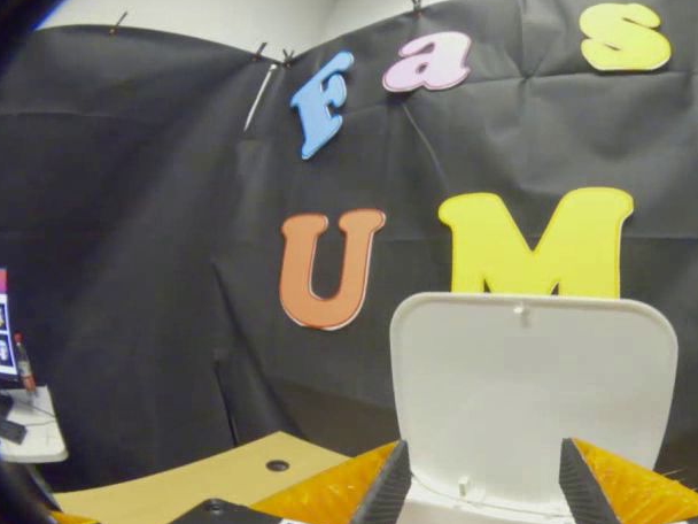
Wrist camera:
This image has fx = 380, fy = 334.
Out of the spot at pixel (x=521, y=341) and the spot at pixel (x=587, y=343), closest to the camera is the spot at pixel (x=587, y=343).
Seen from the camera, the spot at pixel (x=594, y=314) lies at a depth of 165mm.
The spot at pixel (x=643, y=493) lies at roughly 63mm from the camera.
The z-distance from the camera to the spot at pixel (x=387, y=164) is 787mm.
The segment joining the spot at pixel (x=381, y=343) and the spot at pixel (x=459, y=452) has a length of 500mm.
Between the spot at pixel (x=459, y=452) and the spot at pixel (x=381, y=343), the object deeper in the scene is the spot at pixel (x=381, y=343).
